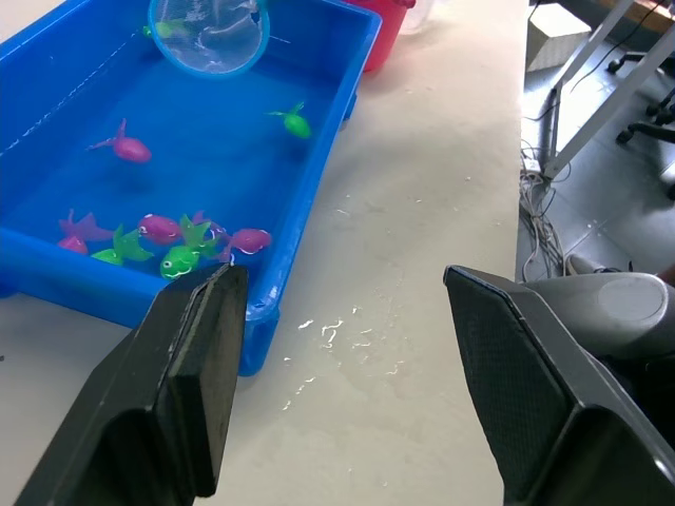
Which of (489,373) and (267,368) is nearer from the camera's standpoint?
(489,373)

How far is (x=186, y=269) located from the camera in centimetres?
22.7

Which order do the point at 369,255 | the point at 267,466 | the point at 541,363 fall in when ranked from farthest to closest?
the point at 369,255
the point at 267,466
the point at 541,363

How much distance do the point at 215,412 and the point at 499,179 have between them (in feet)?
1.221

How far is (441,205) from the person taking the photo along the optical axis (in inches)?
13.59

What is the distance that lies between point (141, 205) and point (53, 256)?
0.315 feet

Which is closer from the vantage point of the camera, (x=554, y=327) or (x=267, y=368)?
(x=554, y=327)

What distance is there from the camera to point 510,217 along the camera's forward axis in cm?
35.4

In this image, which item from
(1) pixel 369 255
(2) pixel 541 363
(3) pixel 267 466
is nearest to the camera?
(2) pixel 541 363

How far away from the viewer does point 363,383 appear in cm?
23.7

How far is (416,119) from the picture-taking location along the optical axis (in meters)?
0.413

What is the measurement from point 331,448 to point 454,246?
6.96 inches

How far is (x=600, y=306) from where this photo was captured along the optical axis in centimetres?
40.3

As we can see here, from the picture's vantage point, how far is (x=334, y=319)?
0.844 ft

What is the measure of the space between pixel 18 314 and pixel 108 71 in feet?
0.575

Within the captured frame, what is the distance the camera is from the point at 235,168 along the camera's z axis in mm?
298

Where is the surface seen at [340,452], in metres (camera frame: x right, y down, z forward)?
(0.002, 0.103, 0.212)

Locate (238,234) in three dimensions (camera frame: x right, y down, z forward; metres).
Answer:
(-0.059, -0.011, 0.251)

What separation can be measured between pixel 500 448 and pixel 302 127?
293 millimetres

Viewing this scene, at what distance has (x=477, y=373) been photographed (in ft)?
0.264

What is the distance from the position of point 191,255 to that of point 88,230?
6.2 cm

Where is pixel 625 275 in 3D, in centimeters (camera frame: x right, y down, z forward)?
(29.3, 2.2, 41.2)

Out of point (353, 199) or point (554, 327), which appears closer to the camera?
point (554, 327)
